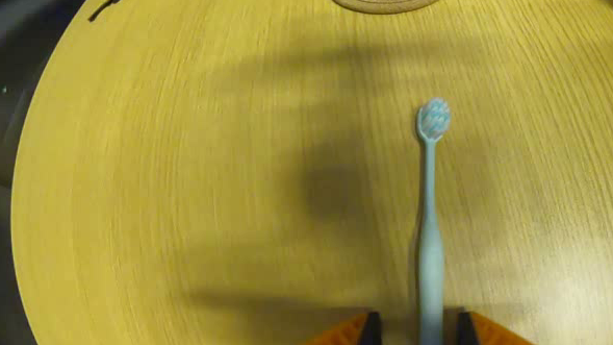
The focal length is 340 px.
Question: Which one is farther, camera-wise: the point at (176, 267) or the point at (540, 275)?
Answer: the point at (176, 267)

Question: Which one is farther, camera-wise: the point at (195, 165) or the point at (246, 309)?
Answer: the point at (195, 165)

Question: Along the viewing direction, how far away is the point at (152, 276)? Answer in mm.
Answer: 191 millimetres

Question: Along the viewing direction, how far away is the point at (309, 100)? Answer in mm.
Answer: 186 millimetres

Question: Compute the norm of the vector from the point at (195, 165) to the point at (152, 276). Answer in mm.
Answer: 85 millimetres

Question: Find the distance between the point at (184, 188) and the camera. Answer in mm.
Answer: 198 millimetres

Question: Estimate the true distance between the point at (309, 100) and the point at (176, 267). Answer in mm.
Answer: 136 millimetres

